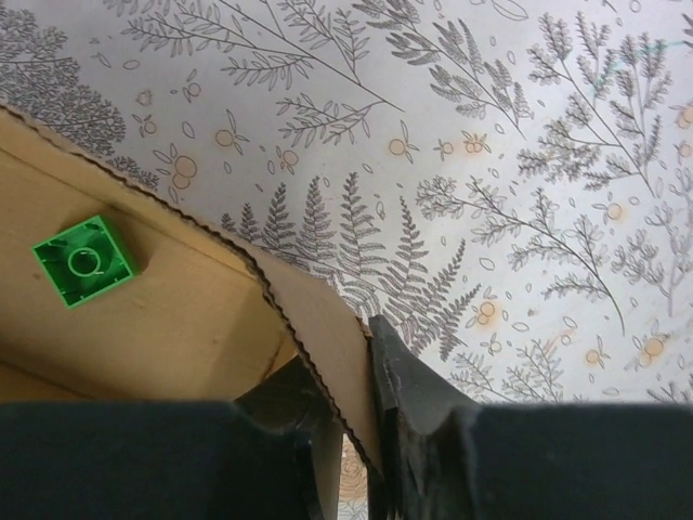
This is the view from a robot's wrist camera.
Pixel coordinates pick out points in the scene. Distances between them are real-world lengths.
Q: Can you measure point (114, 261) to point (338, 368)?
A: 0.177m
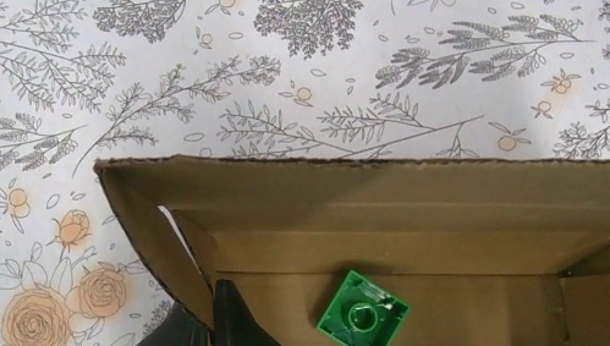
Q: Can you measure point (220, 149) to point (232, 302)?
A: 0.174m
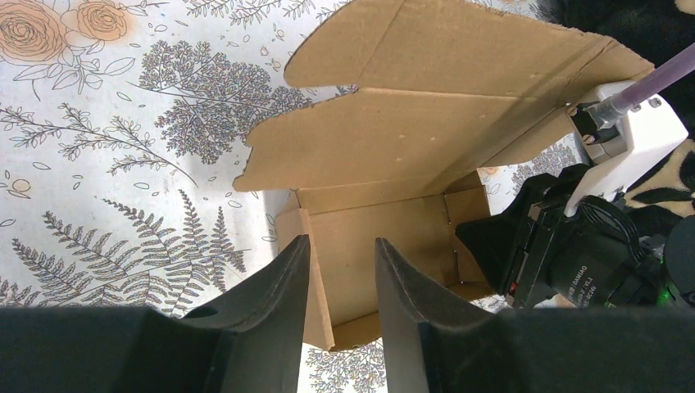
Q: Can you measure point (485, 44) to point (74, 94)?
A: 0.236m
